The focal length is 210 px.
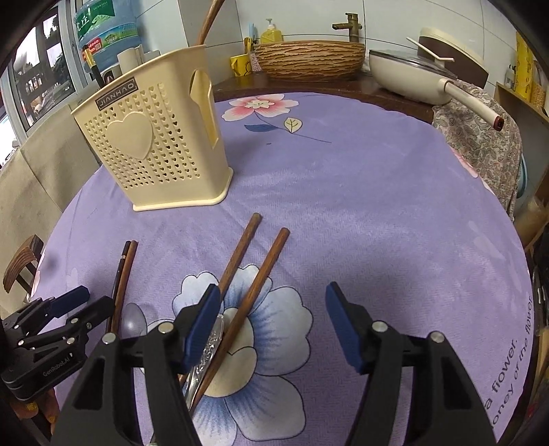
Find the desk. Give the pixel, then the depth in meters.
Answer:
(360, 205), 0.181 meters

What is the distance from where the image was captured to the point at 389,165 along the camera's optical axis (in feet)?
0.691

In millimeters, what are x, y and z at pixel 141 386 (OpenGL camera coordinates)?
(-101, -118, -104)

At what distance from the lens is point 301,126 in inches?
11.71

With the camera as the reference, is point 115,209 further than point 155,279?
Yes

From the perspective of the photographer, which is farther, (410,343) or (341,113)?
(341,113)

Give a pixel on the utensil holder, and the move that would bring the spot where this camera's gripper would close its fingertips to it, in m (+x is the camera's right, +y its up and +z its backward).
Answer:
[154, 137], offset (-0.105, 0.119, -0.019)

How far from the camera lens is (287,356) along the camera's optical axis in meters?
0.115

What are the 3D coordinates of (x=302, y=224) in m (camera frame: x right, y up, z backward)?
(0.024, 0.007, -0.178)

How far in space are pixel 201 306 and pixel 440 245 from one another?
18.2 centimetres

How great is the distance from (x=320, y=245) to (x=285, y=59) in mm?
587

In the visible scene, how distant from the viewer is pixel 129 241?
0.626 ft

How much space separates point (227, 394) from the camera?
10.3cm

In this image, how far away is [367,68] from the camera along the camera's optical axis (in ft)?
1.957

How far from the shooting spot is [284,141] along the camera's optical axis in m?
0.274

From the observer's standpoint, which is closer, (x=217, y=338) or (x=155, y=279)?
(x=217, y=338)

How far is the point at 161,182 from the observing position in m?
0.192

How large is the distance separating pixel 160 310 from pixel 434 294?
0.696 ft
